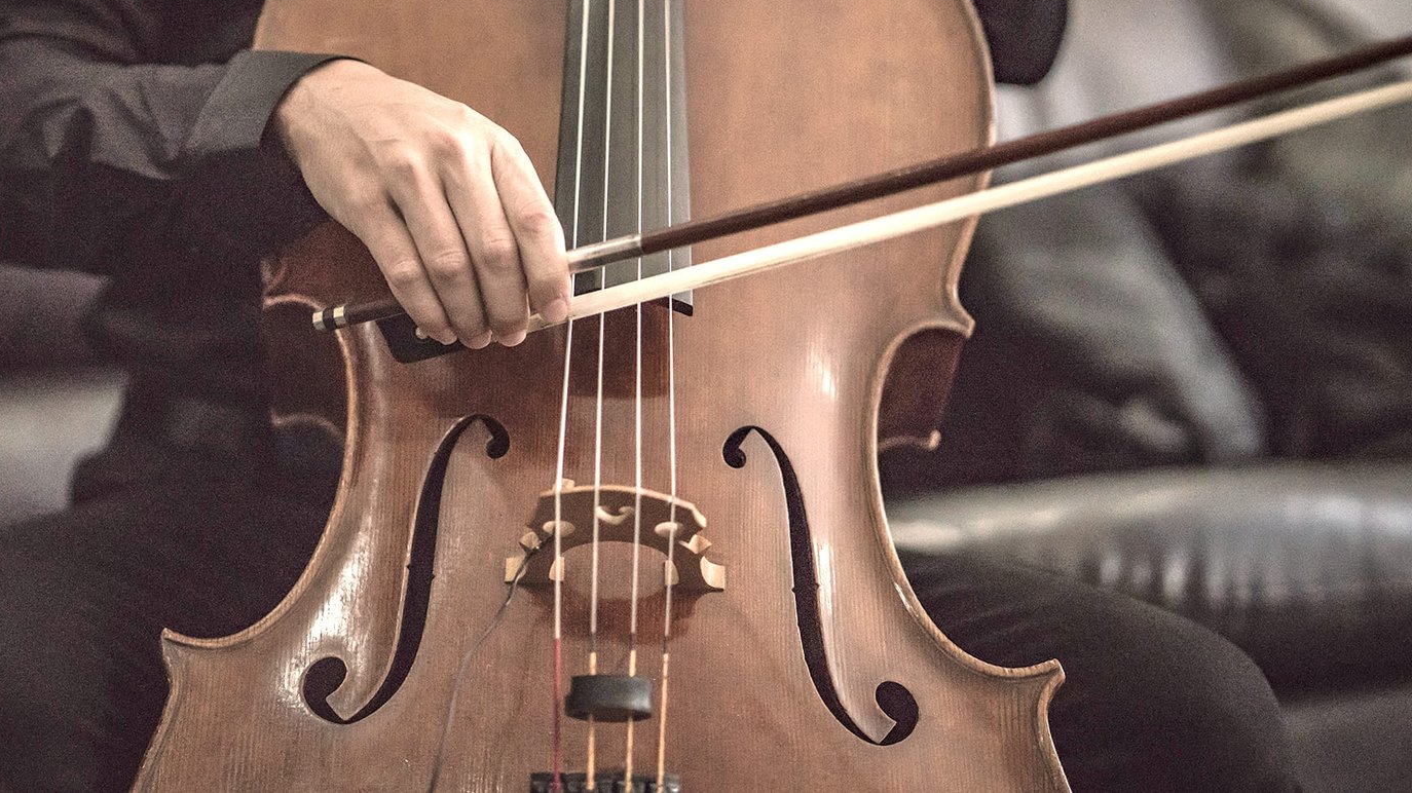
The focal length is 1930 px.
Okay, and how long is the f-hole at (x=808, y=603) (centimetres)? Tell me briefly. The span of the f-hole at (x=808, y=603) along its longest direction is 14.0 centimeters.
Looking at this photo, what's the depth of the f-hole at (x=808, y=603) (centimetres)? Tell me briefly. The z-distance from the camera to the f-hole at (x=808, y=603) is 79.1 centimeters.
